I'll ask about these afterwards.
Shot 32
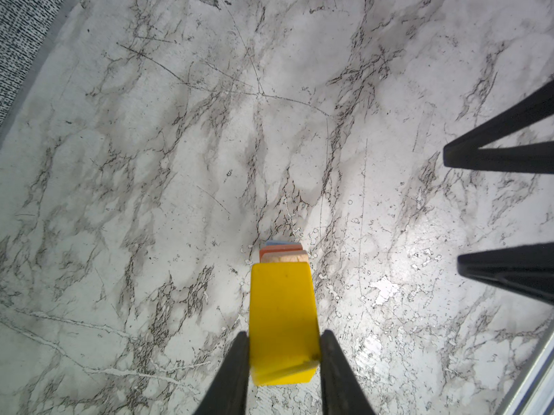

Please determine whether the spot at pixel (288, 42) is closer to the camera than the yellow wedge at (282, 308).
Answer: no
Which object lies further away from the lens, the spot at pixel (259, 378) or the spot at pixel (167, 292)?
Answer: That would be the spot at pixel (167, 292).
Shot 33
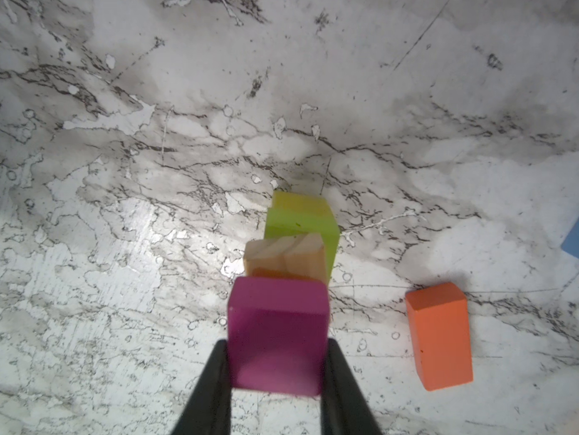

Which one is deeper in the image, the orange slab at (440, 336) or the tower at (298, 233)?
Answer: The orange slab is further.
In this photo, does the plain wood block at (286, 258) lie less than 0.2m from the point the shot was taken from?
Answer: yes
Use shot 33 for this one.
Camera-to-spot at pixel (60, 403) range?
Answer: Looks like 0.201m.
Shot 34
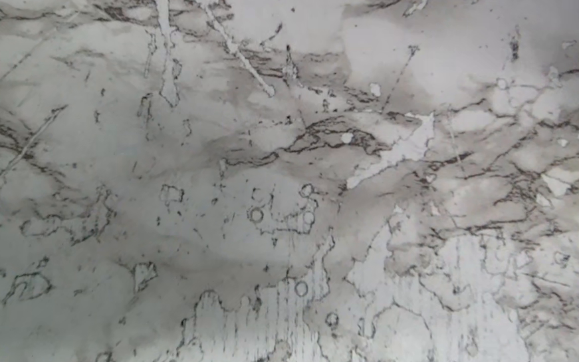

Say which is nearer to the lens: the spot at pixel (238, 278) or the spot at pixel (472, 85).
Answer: The closer one is the spot at pixel (238, 278).
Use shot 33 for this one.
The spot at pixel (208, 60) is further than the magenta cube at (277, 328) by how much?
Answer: By about 0.045m.
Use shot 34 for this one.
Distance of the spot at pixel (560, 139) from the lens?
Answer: 0.211m.
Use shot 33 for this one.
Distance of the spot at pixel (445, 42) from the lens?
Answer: I'd estimate 0.129m.
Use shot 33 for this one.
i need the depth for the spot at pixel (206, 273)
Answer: 0.168m.
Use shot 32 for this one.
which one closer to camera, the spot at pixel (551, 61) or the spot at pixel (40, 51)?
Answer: The spot at pixel (551, 61) is closer.
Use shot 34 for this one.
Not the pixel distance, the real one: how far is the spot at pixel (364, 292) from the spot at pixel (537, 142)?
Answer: Around 0.100m, point to point.
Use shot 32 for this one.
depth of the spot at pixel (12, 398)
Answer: The camera is 0.312m from the spot at pixel (12, 398).
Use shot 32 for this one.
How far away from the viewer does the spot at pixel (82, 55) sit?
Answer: The camera is 0.309m from the spot at pixel (82, 55).
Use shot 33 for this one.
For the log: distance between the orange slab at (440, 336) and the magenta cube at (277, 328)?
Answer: Roughly 0.132m in a straight line.
